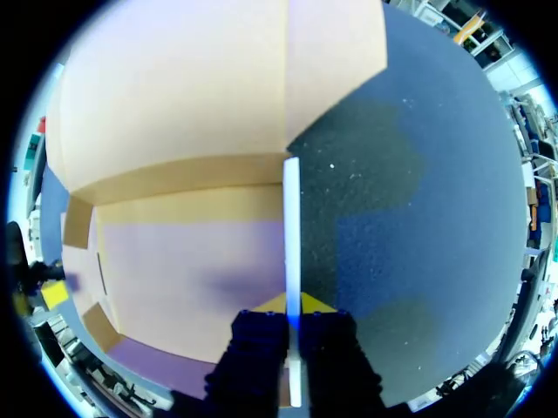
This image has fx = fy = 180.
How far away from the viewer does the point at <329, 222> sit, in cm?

10.9 cm

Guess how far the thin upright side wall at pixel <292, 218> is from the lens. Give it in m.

0.074 m

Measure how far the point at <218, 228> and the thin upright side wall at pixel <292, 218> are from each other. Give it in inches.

2.2 in

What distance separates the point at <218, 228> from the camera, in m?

0.105 m

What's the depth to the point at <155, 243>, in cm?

10.4 cm

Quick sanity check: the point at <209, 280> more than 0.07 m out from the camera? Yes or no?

yes

